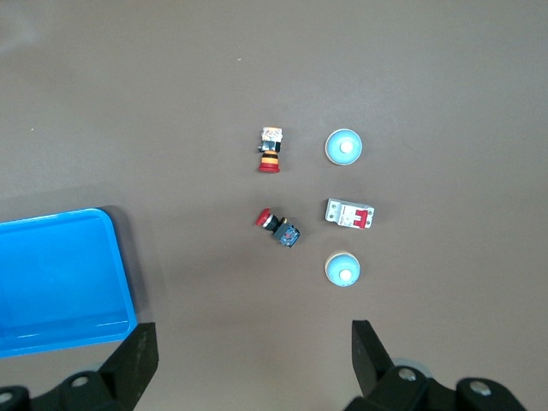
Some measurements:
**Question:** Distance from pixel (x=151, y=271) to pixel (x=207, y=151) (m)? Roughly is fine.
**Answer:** 0.26m

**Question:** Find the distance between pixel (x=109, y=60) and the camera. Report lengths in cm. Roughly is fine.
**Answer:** 59cm

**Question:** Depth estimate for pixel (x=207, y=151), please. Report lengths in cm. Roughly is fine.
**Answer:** 61cm

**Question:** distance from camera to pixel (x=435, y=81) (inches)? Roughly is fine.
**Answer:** 23in

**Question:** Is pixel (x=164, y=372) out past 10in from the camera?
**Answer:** yes

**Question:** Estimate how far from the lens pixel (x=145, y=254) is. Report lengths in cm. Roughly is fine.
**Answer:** 64cm

